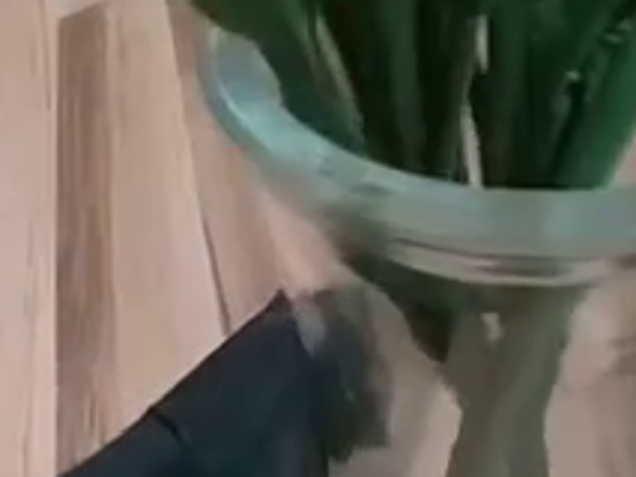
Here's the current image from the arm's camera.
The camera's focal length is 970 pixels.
Query: What's the distance from my viewpoint to the spot at x=312, y=4, in centimetres? Format: JSON
Result: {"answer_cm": 6.9}
Query: Depth to the spot at x=622, y=111, please. I need it in centimetres. Format: JSON
Result: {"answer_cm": 7.1}
Query: Is the spot at x=67, y=368 or is the spot at x=162, y=171 the farther one from the camera? Format: JSON
Result: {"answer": "spot at x=162, y=171"}
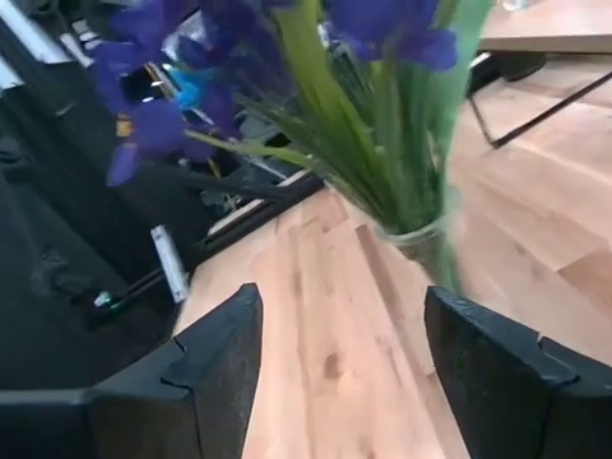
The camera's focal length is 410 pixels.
Query: What's the distance from my viewpoint to the spot at x=468, y=423, in centimetres? Format: JSON
Result: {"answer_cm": 8.3}
Query: Depth to the spot at x=87, y=216, please. I need it in centimetres. Format: JSON
Result: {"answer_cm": 263.9}
Query: Is the spot at x=14, y=36 or is the spot at x=63, y=195 the farther one from the camera? Format: JSON
Result: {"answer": "spot at x=63, y=195"}
